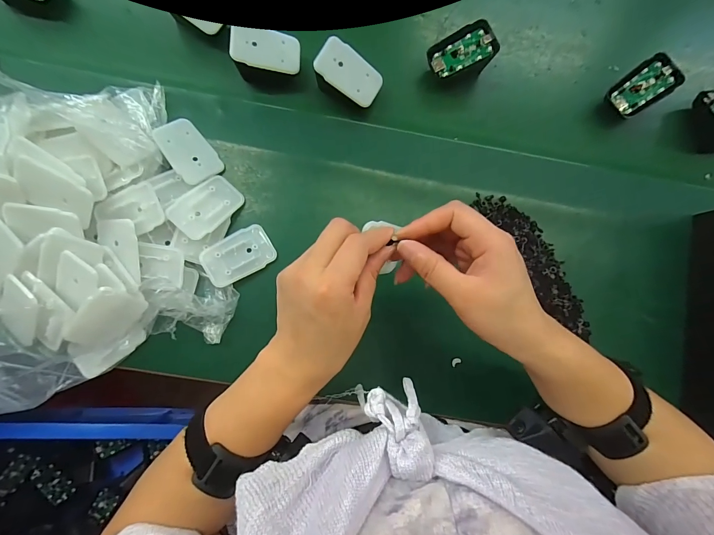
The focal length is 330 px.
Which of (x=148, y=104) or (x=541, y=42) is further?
(x=541, y=42)

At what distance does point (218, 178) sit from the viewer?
0.34 meters

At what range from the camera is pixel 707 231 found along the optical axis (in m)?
0.36

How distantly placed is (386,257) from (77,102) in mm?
309

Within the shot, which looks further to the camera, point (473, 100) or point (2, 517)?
point (2, 517)

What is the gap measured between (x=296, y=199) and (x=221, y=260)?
0.326ft

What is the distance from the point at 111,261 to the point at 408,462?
311mm

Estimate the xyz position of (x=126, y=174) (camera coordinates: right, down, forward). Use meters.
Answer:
(-0.222, -0.090, 0.321)

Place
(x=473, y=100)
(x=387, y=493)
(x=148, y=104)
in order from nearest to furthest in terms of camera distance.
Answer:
(x=387, y=493)
(x=148, y=104)
(x=473, y=100)

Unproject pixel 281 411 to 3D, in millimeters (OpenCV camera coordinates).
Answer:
(-54, 102, 237)

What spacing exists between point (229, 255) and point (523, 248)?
12.17 inches

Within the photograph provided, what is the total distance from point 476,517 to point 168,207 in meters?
0.34

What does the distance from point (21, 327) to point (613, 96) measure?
25.64 inches

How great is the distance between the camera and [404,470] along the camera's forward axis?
0.19m

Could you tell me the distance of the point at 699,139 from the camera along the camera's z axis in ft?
1.29

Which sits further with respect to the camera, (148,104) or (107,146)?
(148,104)

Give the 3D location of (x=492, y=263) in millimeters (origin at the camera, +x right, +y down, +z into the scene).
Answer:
(89, -3, 217)

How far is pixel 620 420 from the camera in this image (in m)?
0.24

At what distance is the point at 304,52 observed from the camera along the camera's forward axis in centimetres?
35.5

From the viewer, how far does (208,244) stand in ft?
1.10

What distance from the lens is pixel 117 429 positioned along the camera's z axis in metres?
0.51

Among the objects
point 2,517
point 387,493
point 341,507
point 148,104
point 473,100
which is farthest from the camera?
point 2,517

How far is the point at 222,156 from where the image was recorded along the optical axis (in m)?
0.35
